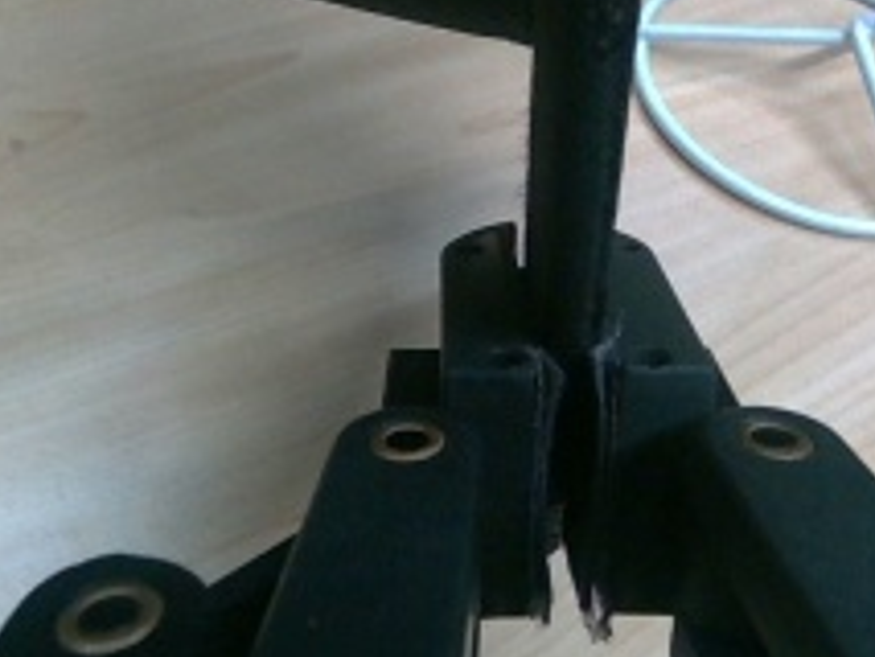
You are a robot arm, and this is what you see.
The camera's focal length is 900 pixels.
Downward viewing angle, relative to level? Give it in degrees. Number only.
58

